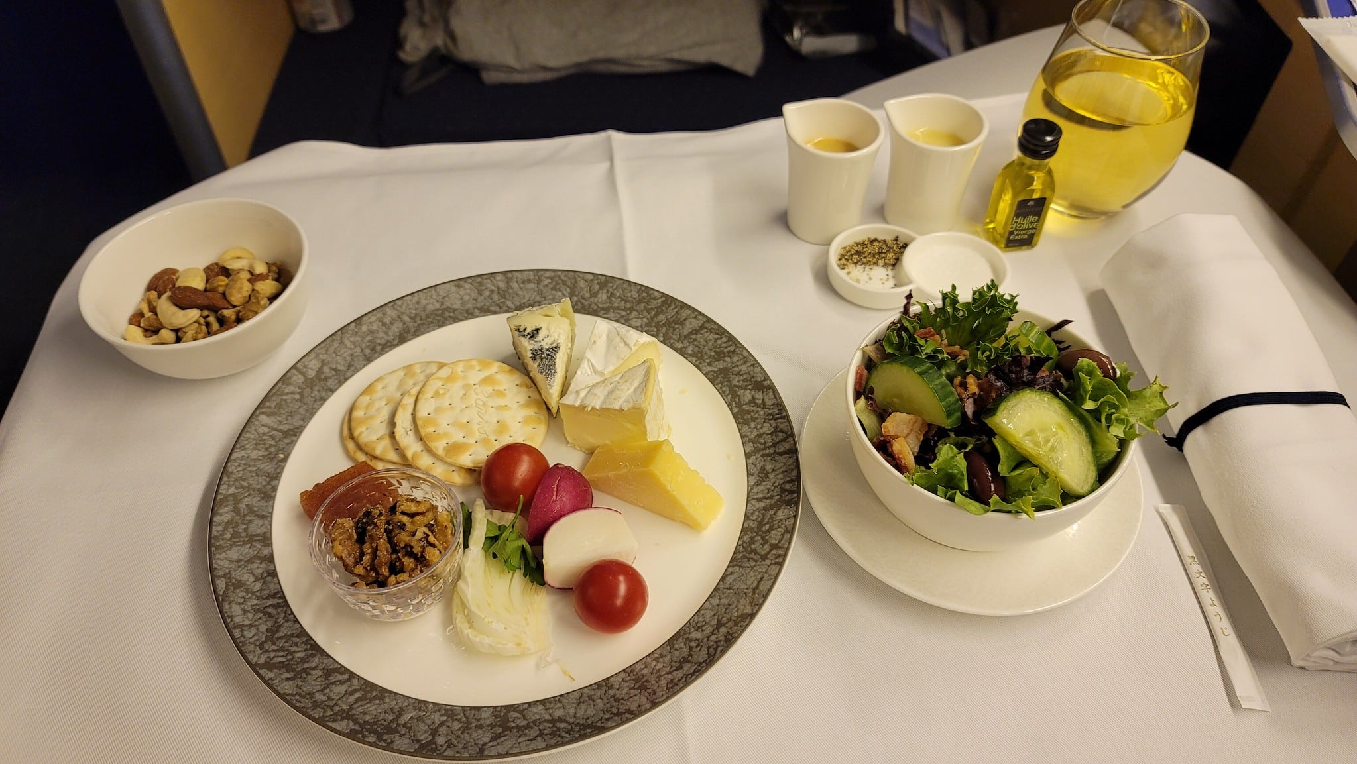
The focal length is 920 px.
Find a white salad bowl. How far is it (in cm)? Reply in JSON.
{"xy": [951, 515], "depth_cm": 34.3}
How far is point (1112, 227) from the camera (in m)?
0.52
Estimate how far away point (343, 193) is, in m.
0.55
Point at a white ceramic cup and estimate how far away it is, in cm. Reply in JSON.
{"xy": [828, 170], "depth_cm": 47.7}
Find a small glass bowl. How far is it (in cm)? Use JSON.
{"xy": [400, 592], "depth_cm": 34.7}
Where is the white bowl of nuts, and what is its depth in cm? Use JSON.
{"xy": [198, 288], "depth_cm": 45.5}
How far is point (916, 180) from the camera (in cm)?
49.1
